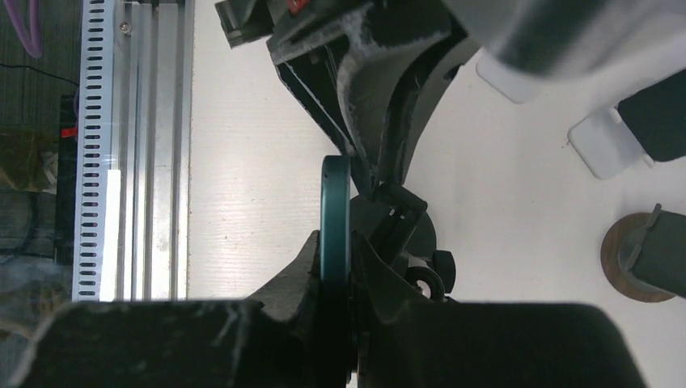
| depth difference (pixel (34, 165) farther than pixel (489, 125)) | 44.0 centimeters |
| pixel (34, 165) → pixel (114, 192) length | 64.7 centimeters |
| measured depth of pixel (599, 303) | 36.7 centimeters |
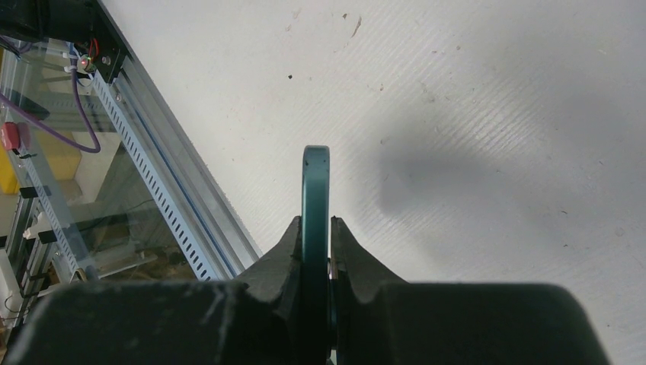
| depth difference (pixel (266, 224) farther than pixel (316, 57)) | 5.9 centimeters |
| pixel (316, 57) → pixel (266, 224) length | 17.9 centimeters |
| measured depth of pixel (255, 220) | 36.6 centimeters |
